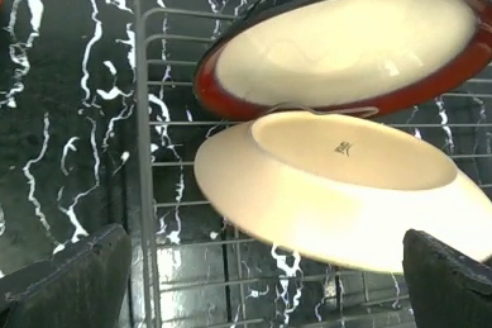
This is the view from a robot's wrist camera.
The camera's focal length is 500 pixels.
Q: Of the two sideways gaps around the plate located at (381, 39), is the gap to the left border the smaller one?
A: No
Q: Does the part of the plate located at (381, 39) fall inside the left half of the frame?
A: No
